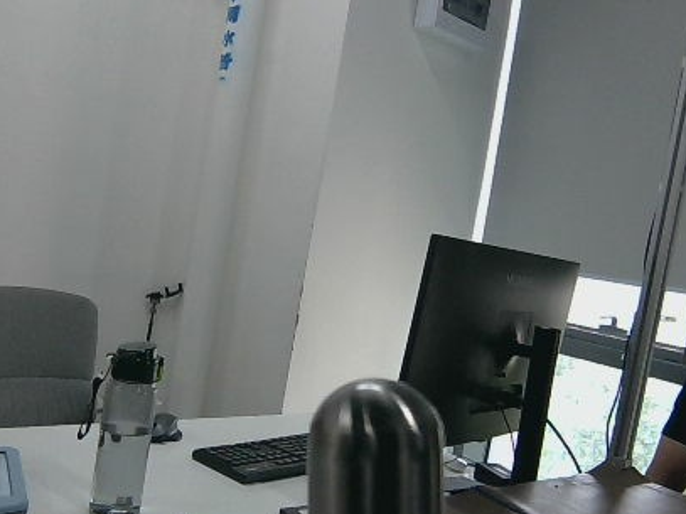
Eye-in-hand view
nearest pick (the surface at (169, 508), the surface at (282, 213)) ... surface at (169, 508)
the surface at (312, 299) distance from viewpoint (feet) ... 8.3
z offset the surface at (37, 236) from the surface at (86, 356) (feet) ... 1.1
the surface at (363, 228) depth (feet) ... 8.7
